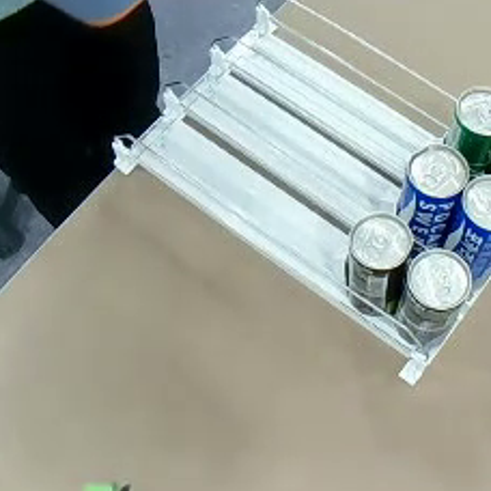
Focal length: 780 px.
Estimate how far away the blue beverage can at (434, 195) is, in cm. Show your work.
Actual size ≈ 4.4 cm
Edge pixels: (405, 186), (456, 203)
Apparent size = √((456 − 405)² + (203 − 186)²) = 54 px
Depth = focal length × actual size ÷ apparent size = 780 × 4.4 ÷ 54 = 63.6 cm
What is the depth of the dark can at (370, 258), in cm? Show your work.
Actual size ≈ 4.5 cm
Edge pixels: (350, 253), (404, 267)
Apparent size = √((404 − 350)² + (267 − 253)²) = 56 px
Depth = focal length × actual size ÷ apparent size = 780 × 4.5 ÷ 56 = 62.7 cm
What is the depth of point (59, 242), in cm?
74.6
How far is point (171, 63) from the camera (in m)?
1.944
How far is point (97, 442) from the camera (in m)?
0.669
